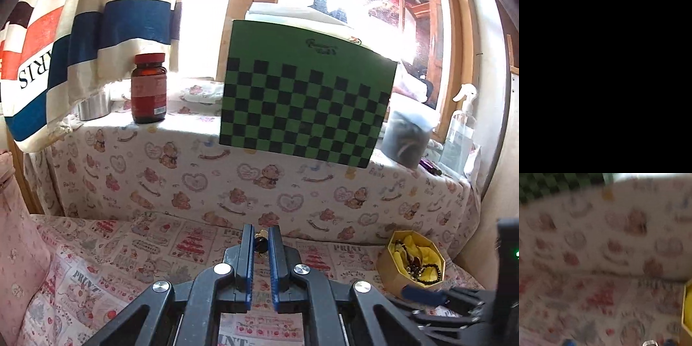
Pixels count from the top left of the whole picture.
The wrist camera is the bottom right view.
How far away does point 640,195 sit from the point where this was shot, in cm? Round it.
19 centimetres

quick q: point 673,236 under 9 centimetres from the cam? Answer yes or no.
No

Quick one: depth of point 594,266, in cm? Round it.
29 centimetres

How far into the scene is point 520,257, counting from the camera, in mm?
343 millimetres

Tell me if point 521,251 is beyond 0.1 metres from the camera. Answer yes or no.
Yes

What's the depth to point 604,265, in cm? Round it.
28 centimetres

